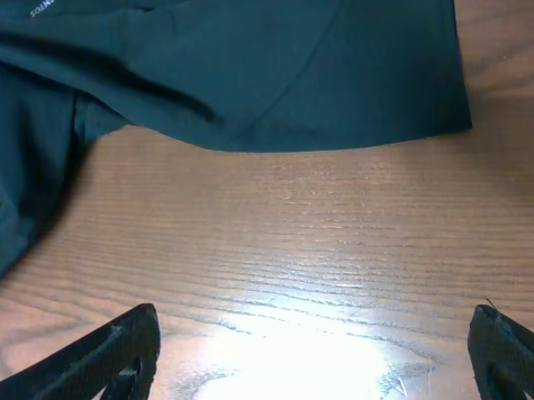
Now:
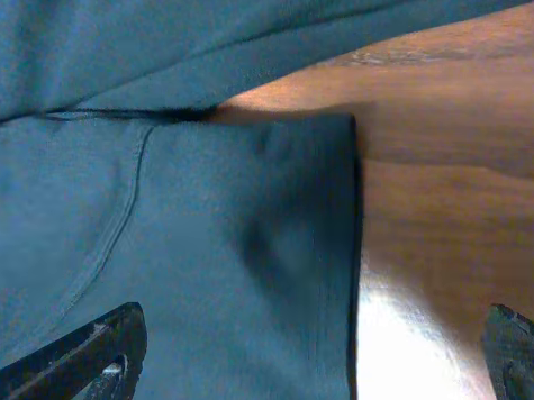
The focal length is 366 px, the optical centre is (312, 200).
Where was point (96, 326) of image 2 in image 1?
on the gripper
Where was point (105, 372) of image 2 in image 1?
on the gripper
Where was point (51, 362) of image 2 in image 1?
on the gripper
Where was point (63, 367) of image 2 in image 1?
on the gripper
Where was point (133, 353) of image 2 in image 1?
on the gripper
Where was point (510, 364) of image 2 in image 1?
on the gripper
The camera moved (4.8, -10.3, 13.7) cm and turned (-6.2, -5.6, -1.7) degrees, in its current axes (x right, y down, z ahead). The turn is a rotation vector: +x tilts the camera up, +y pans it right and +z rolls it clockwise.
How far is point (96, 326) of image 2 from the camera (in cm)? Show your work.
Match in image 1: it moves with the camera, so can't triangulate
Depth by eye ≈ 7.8 cm
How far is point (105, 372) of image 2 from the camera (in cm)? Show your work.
Match in image 1: it moves with the camera, so can't triangulate
Depth by eye ≈ 7.5 cm
